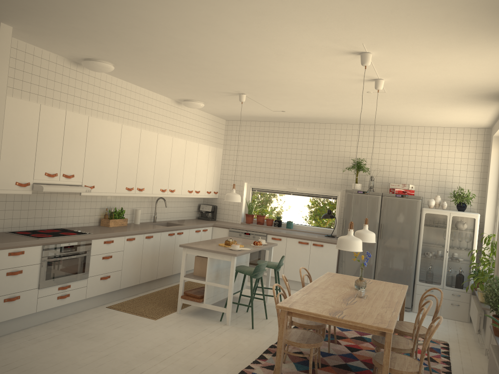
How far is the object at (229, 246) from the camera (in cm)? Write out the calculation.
Edges: (218, 245), (244, 246)
True span ≈ 33.7 cm
Apparent span = sqrt((244 - 218)^2 + (246 - 245)^2) = 26 px
Focal length ≈ 430 px
Depth = focal length * true span / apparent span = 430 * 33.7 / 26 = 557.3 cm
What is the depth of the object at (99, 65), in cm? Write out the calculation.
Edges: (81, 62), (114, 69)
True span ≈ 37.8 cm
Apparent span = sqrt((114 - 81)^2 + (69 - 62)^2) = 34 px
Depth = focal length * true span / apparent span = 430 * 37.8 / 34 = 478.1 cm
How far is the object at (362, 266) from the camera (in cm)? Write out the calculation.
Edges: (366, 251), (360, 290)
True span ≈ 38.6 cm
Apparent span = sqrt((366 - 360)^2 + (290 - 251)^2) = 39 px
Depth = focal length * true span / apparent span = 430 * 38.6 / 39 = 425.6 cm
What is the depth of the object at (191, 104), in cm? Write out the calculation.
Edges: (182, 102), (204, 106)
True span ≈ 35.2 cm
Apparent span = sqrt((204 - 182)^2 + (106 - 102)^2) = 22 px
Depth = focal length * true span / apparent span = 430 * 35.2 / 22 = 688.0 cm
